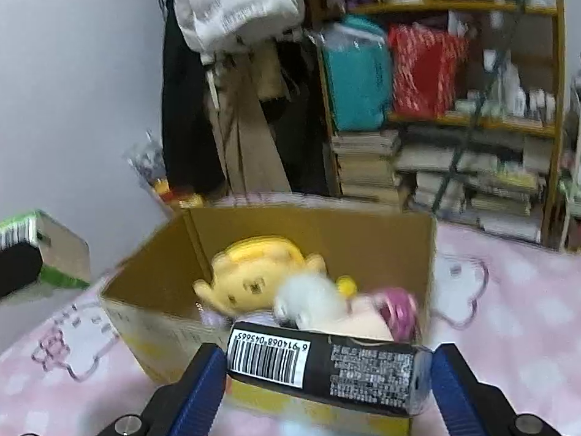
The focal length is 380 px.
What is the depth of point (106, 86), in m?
1.012
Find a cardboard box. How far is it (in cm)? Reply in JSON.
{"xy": [386, 250], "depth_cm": 32.4}
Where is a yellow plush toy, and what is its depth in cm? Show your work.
Position in the image: (250, 269)
Opposite edges: (208, 304), (297, 247)
Apparent size = sqrt((297 - 208)^2 + (304 - 247)^2) = 106 px
True size: about 9.5 cm
Depth = focal length * true size / apparent size = 380 * 9.5 / 106 = 34.1 cm
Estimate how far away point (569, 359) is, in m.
0.283
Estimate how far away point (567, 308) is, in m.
0.338
